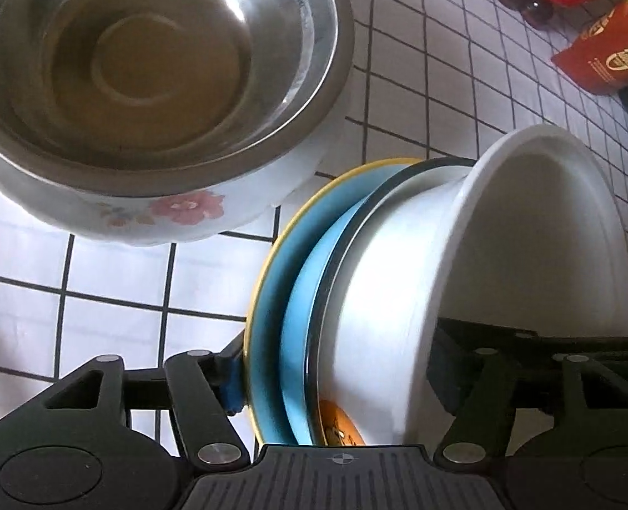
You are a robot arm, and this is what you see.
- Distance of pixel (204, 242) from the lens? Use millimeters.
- 184 mm
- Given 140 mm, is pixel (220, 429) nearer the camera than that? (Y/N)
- Y
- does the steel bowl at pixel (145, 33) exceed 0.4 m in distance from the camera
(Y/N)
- N
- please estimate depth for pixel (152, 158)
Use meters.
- 0.169 m
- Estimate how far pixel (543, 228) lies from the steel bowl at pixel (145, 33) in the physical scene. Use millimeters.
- 206 mm
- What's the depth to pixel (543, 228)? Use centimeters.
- 15.0 cm
